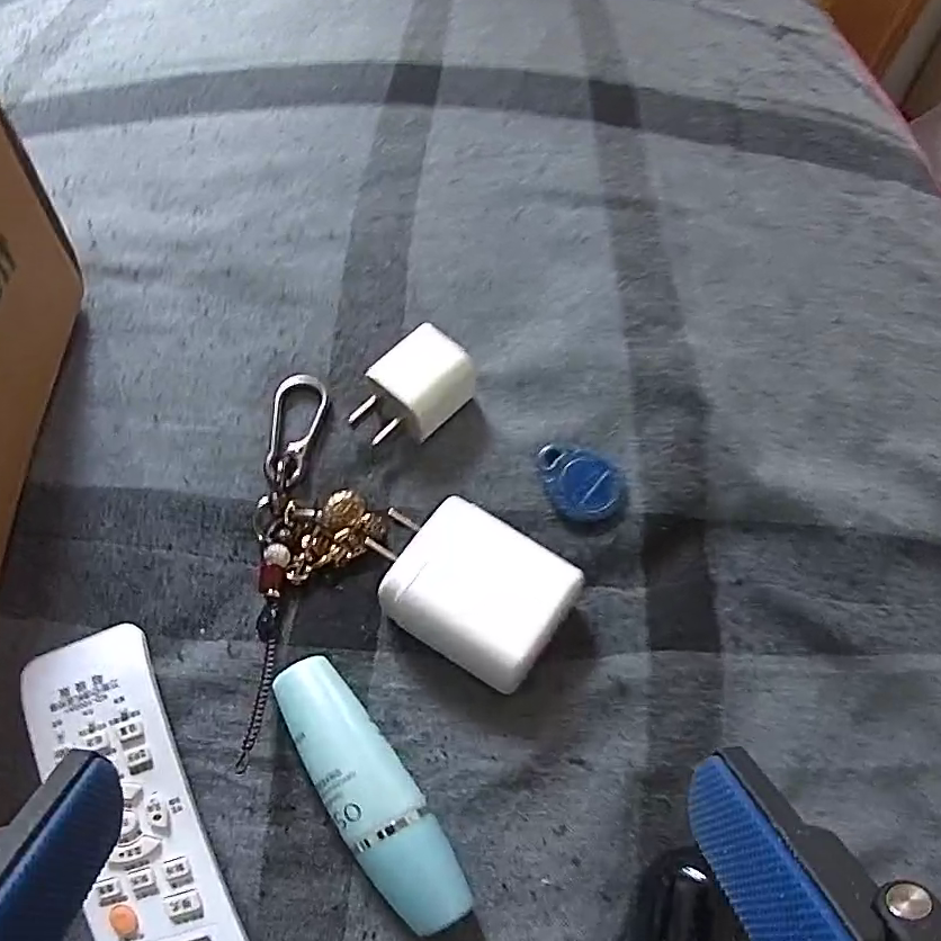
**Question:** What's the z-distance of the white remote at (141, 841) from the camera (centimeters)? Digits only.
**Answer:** 18.1

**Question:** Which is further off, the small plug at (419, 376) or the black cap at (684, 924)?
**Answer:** small plug

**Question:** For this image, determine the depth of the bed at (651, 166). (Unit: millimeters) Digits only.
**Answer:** 307

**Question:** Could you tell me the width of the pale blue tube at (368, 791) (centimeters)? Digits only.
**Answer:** 2.6

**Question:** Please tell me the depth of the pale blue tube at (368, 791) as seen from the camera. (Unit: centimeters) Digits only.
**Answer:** 18.2

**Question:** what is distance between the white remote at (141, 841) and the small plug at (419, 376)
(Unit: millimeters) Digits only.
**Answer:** 176

